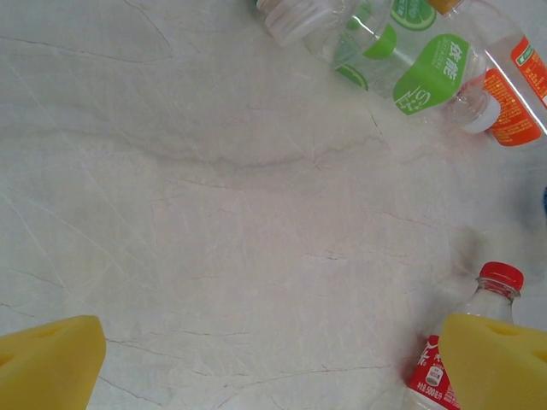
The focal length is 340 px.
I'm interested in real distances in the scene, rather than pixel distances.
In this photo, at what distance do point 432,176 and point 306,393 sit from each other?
20.6 cm

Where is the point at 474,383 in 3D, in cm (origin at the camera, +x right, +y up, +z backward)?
(4.9, -4.3, -7.9)

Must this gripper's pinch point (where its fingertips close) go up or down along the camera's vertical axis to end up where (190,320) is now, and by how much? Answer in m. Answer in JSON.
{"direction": "down", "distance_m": 0.033}

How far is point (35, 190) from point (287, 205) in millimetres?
145

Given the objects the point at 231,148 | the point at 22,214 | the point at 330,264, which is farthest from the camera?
the point at 330,264

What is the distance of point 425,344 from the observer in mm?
282

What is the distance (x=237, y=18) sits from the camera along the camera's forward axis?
0.220 metres

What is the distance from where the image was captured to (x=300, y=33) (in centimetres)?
20.2

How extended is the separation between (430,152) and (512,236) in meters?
0.143

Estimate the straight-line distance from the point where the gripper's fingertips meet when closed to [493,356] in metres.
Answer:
0.053

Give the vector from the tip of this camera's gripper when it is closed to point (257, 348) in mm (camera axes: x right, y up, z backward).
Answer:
(-8, -57, -123)

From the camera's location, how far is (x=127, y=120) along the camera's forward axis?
18.8 centimetres

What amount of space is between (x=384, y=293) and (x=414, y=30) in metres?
0.189

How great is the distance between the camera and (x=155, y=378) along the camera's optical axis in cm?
18.8

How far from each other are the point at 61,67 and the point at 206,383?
19.5 centimetres

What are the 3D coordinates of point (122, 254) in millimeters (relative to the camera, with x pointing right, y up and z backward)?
(-80, -26, -184)

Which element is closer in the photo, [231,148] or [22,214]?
[22,214]

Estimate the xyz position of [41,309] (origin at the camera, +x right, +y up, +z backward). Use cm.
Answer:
(-11.4, -5.2, -16.7)

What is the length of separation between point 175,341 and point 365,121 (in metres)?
0.207

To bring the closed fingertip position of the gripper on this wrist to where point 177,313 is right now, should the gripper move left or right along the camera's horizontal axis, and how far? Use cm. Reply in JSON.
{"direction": "left", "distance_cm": 5.4}

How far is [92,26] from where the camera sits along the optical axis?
18.2 cm

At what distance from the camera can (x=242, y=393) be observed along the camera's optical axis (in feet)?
0.689

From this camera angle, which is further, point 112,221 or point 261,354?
point 261,354

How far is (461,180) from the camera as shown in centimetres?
31.2

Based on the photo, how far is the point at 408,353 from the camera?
27.3cm

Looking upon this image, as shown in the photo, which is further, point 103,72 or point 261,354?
point 261,354

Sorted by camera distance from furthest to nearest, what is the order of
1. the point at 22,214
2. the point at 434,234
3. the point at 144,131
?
the point at 434,234, the point at 144,131, the point at 22,214
